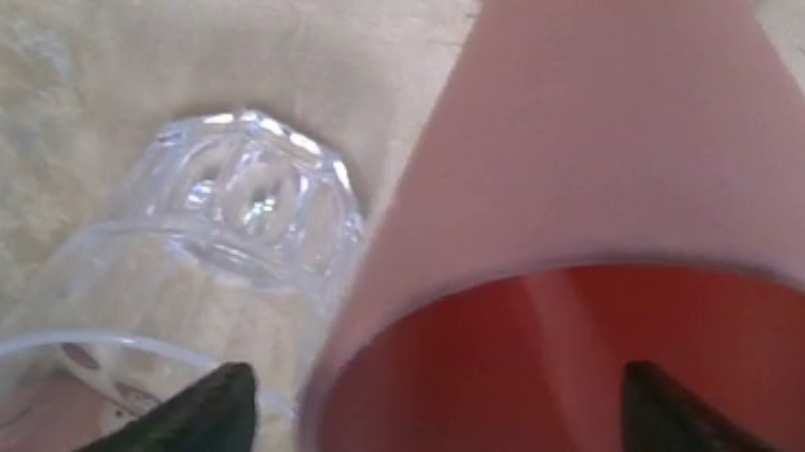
Q: Side offset from my fingertips to the plain salmon-pink tumbler? (in inches) Positive means right.
A: 1.0
